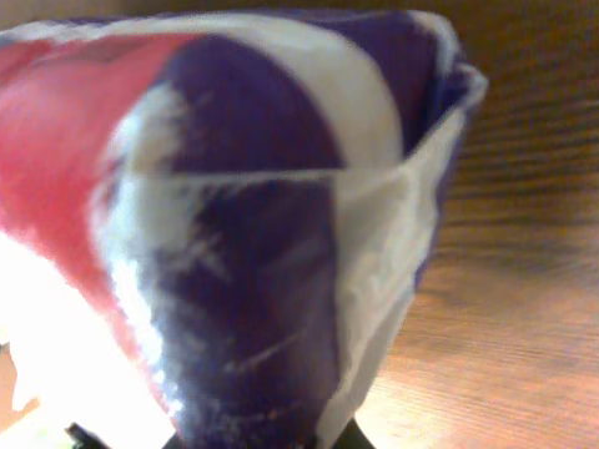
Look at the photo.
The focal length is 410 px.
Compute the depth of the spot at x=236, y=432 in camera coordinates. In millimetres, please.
59

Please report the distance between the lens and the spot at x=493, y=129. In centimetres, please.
7.8

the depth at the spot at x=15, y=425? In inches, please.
37.1

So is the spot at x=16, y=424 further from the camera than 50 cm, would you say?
yep

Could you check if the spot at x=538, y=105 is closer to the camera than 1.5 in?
nope

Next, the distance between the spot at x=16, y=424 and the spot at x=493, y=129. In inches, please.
48.5

